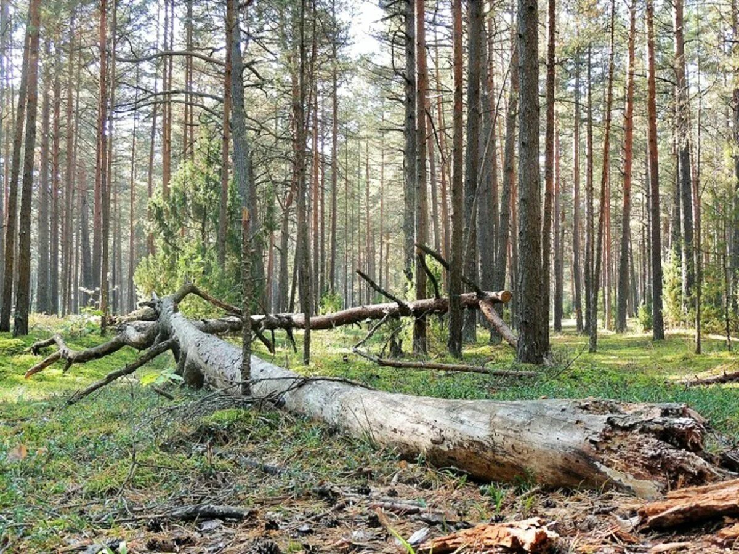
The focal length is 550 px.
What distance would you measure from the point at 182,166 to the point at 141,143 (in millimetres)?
23145

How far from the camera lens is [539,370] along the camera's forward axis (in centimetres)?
820

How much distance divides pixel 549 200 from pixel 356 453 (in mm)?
9891

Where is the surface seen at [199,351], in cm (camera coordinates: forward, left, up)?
(723, 223, -98)

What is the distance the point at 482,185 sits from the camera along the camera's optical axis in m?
15.0

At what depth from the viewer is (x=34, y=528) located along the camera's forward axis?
2.75 meters

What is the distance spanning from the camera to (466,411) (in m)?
3.57

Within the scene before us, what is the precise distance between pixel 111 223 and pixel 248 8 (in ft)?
114

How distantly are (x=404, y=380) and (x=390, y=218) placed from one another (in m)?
39.8

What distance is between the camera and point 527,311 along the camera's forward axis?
9.00 meters

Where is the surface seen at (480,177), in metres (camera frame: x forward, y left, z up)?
(10.12, -2.05, 1.83)

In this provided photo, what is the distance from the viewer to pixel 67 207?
84.8 feet

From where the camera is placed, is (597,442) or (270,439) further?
(270,439)

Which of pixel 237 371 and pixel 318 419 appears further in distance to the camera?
pixel 237 371

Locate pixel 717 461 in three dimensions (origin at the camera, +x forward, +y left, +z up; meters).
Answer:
(2.85, -1.81, -0.96)

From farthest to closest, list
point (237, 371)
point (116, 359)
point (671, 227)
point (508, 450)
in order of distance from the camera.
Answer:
point (671, 227) > point (116, 359) > point (237, 371) > point (508, 450)

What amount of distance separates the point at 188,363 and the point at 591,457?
591cm

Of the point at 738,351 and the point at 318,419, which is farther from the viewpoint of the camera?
the point at 738,351

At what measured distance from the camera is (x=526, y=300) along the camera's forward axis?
8.95m

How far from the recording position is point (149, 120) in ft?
93.9

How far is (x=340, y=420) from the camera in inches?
178

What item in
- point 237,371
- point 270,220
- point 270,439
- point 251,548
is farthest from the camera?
point 270,220

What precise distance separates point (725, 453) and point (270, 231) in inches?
731
